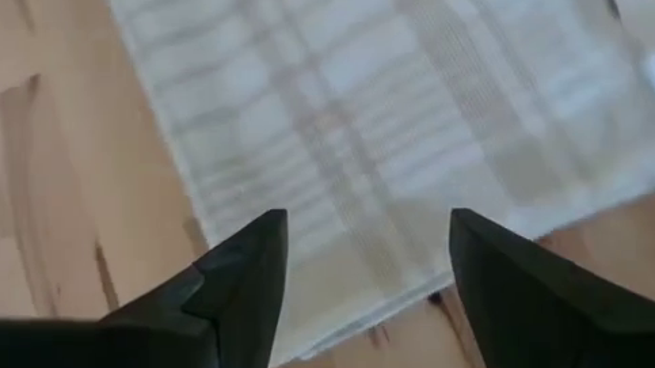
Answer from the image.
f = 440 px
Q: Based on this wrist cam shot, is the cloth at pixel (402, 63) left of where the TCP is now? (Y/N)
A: N
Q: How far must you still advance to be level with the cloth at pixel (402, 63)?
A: Projected onto the approach axis, the distance from the fingertips to the cloth at pixel (402, 63) comes to 98 millimeters.
